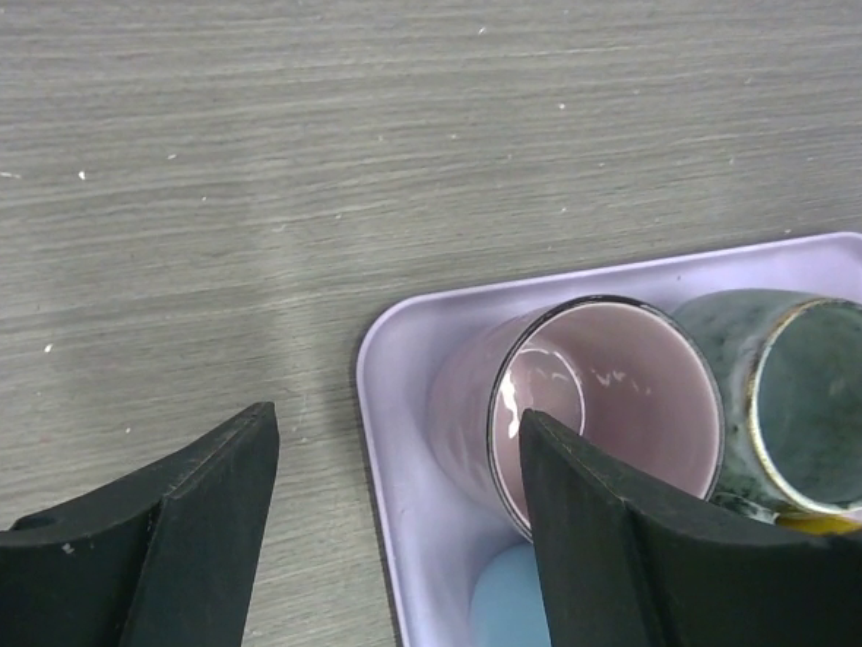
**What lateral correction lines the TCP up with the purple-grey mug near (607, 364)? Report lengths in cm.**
Laterally, the purple-grey mug near (607, 364) lies away from the gripper tips by 9 cm right.

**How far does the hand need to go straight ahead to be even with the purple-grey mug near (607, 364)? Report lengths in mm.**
Counting only the direction the gripper points, the purple-grey mug near (607, 364) is ahead of the jaw tips by 65 mm.

